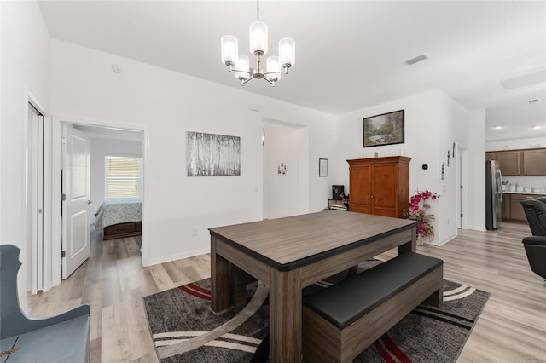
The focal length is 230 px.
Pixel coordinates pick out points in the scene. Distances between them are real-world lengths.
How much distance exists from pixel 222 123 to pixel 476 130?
583cm

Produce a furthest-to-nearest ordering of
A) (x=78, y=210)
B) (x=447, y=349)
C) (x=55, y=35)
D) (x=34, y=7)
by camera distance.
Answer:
(x=78, y=210) → (x=55, y=35) → (x=34, y=7) → (x=447, y=349)

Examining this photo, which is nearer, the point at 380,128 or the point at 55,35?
the point at 55,35

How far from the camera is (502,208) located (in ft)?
21.7

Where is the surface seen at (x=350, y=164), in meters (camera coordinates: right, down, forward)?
(1.67, -0.38, 4.96)

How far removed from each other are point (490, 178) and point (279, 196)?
4.91 m

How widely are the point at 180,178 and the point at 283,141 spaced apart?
3206mm

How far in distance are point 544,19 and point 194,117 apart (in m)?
4.24

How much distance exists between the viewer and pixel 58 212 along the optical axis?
2.71 metres

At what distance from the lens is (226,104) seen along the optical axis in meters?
4.01

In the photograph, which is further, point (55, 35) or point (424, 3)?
point (55, 35)

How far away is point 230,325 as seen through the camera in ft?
6.36

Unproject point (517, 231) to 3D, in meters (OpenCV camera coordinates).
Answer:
(5.54, 1.13, 5.19)

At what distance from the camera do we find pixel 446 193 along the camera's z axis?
14.6ft

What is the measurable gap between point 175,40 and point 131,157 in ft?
18.0

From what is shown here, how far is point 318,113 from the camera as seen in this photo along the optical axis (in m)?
5.56

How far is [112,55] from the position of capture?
303 cm

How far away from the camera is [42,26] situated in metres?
2.33

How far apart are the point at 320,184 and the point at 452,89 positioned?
3076mm

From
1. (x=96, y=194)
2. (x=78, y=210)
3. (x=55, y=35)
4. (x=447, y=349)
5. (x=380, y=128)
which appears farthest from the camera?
(x=96, y=194)

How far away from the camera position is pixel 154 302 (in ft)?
7.48

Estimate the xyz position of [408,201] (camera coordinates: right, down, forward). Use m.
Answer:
(2.63, 0.39, 4.45)
